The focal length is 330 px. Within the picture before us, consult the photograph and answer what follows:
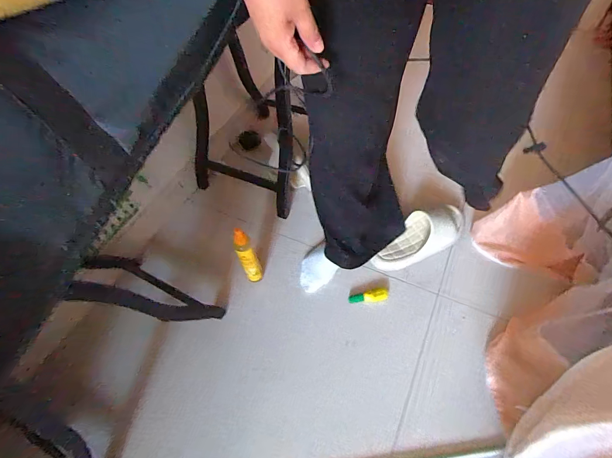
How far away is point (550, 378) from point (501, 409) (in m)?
0.117

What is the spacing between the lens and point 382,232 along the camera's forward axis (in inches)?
34.08

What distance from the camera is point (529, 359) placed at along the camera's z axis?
2.152 ft

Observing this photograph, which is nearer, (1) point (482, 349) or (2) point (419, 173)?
(1) point (482, 349)

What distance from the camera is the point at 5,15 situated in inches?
11.75

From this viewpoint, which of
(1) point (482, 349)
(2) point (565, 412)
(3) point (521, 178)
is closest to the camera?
(2) point (565, 412)

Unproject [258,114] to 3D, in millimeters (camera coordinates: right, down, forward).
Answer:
(-162, -390, 1113)

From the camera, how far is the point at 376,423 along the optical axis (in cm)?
69.1

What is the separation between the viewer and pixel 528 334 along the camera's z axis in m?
0.685

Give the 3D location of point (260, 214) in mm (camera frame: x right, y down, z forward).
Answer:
(-154, -50, 1099)

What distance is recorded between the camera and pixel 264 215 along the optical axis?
1.100 metres

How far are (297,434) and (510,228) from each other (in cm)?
72.3

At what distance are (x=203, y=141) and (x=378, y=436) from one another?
2.938ft

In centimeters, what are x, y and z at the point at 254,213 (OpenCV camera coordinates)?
(-17.3, -5.2, 110.0)

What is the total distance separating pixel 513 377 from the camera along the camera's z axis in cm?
66.3

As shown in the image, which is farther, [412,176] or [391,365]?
[412,176]

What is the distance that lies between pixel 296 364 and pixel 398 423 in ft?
0.830

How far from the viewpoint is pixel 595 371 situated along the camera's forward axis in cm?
43.0

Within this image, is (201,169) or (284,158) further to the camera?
(201,169)

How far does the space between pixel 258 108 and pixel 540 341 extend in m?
1.000

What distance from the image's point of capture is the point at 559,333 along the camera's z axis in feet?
2.045

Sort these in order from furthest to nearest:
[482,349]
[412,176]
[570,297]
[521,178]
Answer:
[412,176] > [521,178] > [482,349] > [570,297]

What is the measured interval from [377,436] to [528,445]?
0.286m
